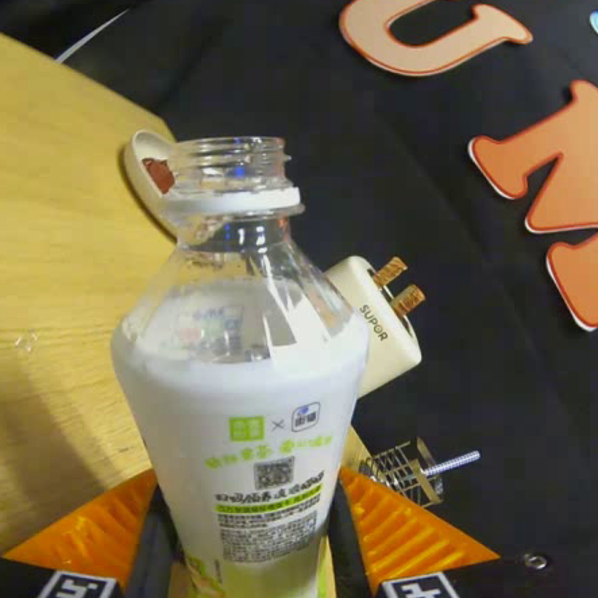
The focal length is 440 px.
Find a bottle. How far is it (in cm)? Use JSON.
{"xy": [240, 339], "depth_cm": 8.0}
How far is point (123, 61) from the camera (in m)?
0.810
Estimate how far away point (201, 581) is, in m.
0.112
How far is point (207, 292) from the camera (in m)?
0.086
